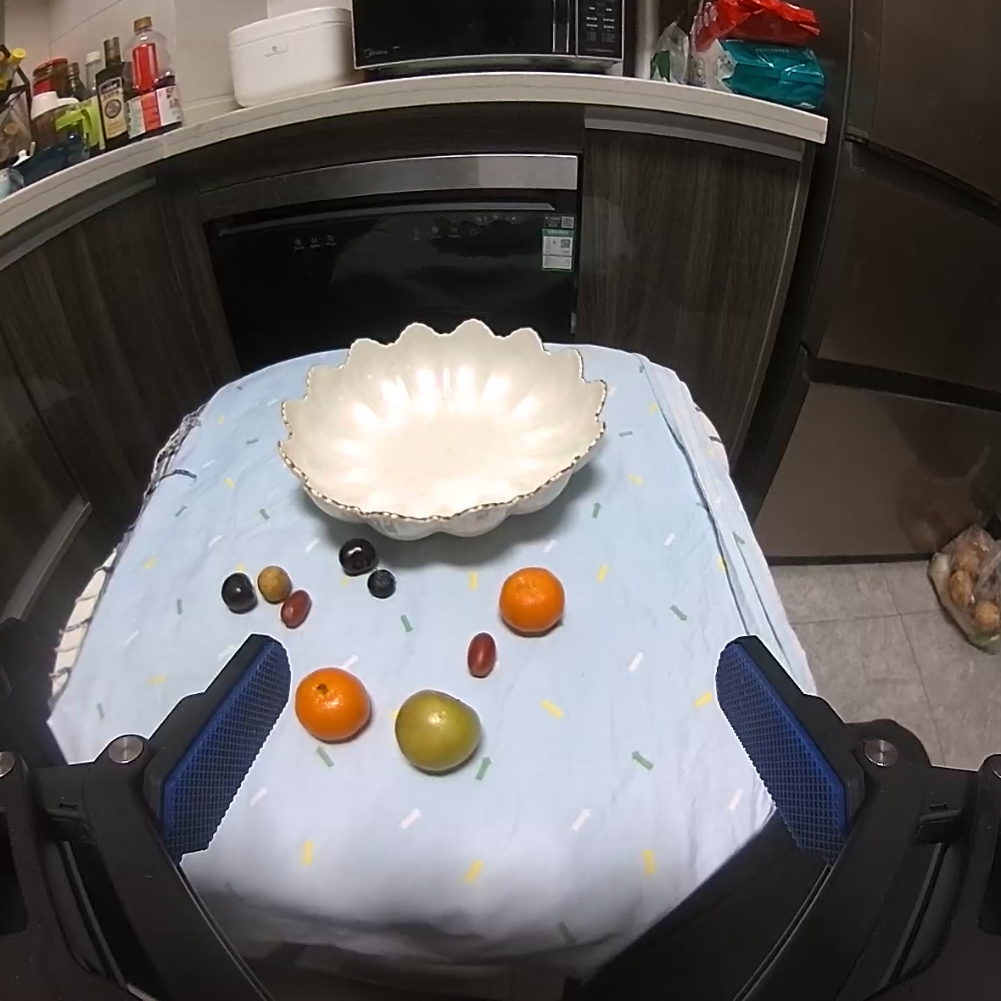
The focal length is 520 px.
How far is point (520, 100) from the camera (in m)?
0.51
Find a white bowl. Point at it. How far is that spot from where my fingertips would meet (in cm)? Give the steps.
Where the fingertips would meet: pixel (507, 626), depth ≈ 12.9 cm
White bowl: pixel (432, 432), depth ≈ 50.2 cm
Ahead = object depth - fingertip depth = 50.2 - 12.9 = 37.3 cm
Right of the fingertips ≈ -7.0 cm
Down from the fingertips ≈ -8.6 cm
Distance = sqrt(ahead^2 + right^2 + down^2) = sqrt(37.3^2 + (-7.0)^2 + (-8.6)^2) = 38.9 cm
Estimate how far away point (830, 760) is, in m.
0.06
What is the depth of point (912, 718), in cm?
67.7
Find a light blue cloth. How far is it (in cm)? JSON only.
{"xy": [611, 784], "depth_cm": 26.2}
